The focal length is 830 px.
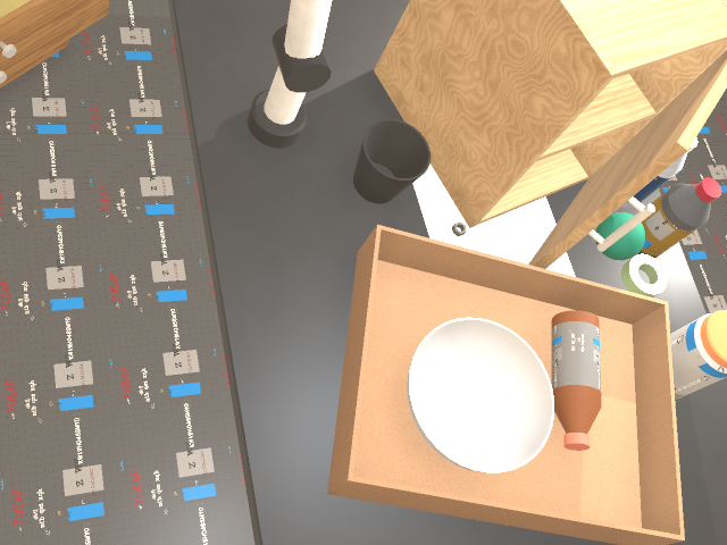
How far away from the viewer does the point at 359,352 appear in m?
0.908

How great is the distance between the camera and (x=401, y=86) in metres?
1.123

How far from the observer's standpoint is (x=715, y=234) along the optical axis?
8.502 feet

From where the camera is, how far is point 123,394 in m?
1.813

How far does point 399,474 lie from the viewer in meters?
0.928

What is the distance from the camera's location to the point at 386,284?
1025 mm

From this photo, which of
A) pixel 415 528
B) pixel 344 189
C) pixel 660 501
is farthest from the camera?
pixel 344 189

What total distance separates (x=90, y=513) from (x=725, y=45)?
1.434 meters

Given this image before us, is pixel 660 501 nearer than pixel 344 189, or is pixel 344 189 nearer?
pixel 660 501

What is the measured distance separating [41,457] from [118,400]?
0.617 feet

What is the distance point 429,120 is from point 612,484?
51.6 centimetres

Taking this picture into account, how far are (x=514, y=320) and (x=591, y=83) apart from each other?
1.112 feet

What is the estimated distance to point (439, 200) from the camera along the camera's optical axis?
3.633 feet

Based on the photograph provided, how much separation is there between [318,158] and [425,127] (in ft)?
0.499

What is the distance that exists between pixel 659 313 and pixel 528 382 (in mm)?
217

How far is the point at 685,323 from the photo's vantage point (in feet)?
3.794

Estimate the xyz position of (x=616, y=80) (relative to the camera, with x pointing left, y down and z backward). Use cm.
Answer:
(-32.5, -24.8, -106.1)

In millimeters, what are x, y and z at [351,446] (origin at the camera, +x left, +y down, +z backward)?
(12, 178, -848)

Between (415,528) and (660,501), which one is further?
(660,501)

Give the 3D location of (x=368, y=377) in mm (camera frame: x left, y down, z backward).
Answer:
(-6, 122, -965)

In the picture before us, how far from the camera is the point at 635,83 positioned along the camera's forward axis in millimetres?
1070

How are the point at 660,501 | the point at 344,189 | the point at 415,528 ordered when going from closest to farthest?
the point at 415,528, the point at 660,501, the point at 344,189
